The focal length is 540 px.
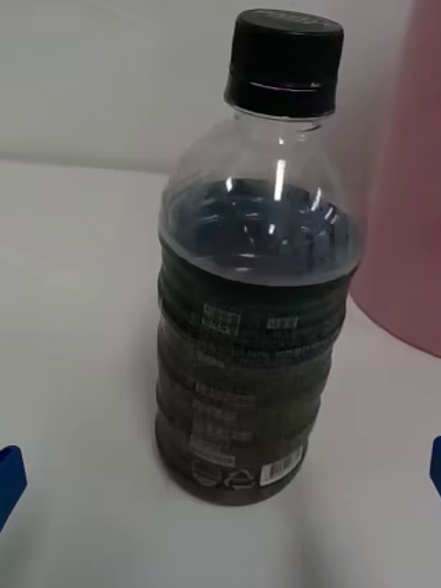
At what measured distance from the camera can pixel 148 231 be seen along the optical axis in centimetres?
42.2

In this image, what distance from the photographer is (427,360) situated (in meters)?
0.327

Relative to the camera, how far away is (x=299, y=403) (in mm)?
195

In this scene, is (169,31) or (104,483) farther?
(169,31)

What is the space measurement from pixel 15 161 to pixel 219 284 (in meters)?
0.402

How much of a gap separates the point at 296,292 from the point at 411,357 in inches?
7.65

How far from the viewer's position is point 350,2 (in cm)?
40.9

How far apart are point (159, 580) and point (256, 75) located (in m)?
0.174

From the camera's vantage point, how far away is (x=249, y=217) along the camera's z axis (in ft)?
0.513

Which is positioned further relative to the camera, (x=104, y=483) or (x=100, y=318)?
(x=100, y=318)

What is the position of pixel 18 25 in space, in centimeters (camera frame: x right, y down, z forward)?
(-15.9, -21.1, 43.2)

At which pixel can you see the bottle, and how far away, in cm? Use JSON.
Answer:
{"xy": [256, 260], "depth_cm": 15.7}

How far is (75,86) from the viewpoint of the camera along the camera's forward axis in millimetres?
459

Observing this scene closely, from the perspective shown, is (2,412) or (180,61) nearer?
(2,412)

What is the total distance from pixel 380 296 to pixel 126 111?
0.274m

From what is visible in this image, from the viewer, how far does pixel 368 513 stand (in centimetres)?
23.0

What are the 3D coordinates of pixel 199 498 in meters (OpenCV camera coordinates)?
(-0.009, 0.086, 0.228)

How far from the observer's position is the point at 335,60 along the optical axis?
144 mm
